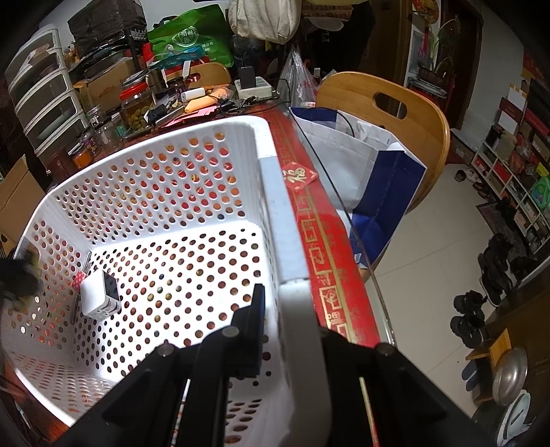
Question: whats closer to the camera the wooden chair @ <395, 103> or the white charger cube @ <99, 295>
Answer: the white charger cube

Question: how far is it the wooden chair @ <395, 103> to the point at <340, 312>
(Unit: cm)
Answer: 137.0 centimetres

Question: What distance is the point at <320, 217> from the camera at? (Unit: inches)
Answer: 10.0 inches

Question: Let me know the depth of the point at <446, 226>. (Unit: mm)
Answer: 1097 millimetres

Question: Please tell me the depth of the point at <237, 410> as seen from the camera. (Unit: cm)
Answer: 12.1 centimetres

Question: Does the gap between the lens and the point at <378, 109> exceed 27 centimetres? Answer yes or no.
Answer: yes

